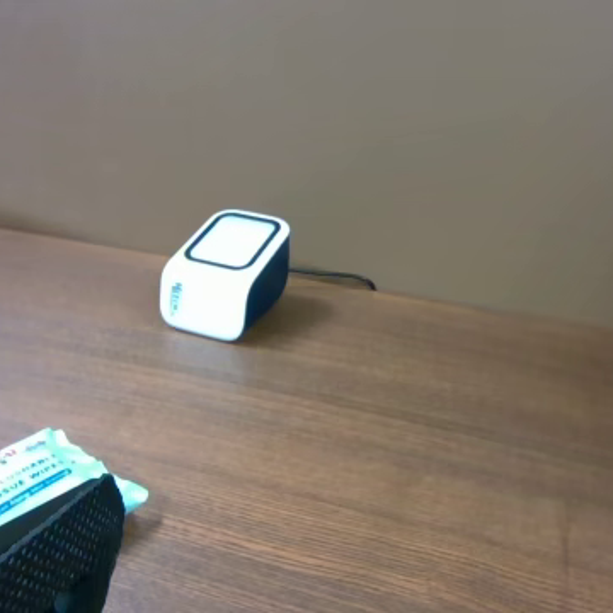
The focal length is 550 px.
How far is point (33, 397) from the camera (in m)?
0.406
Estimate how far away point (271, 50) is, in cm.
56.3
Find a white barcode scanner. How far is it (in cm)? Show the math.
Pixel: (225, 273)
Edges: (171, 259), (283, 287)
Size in pixels = √((283 - 171)² + (287 - 259)²) = 115 px
Physical size ≈ 10.9 cm
Depth = focal length · physical size / size in pixels = 550 · 10.9 / 115 = 52.1 cm
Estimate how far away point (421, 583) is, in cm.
29.7
